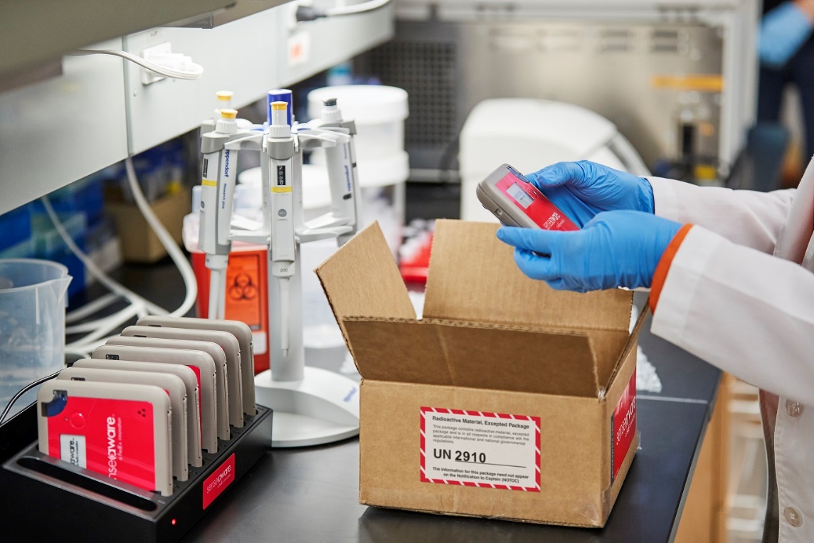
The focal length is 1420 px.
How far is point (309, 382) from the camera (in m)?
1.415
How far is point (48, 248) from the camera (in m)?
1.679
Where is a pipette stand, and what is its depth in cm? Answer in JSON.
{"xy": [289, 373], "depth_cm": 141.8}
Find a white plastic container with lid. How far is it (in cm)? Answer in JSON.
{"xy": [374, 150], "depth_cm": 187.8}
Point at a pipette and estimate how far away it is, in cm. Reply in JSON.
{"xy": [281, 209], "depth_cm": 131.4}
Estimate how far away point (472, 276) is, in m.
1.350
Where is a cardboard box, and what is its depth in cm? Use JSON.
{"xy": [484, 384], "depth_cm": 118.2}
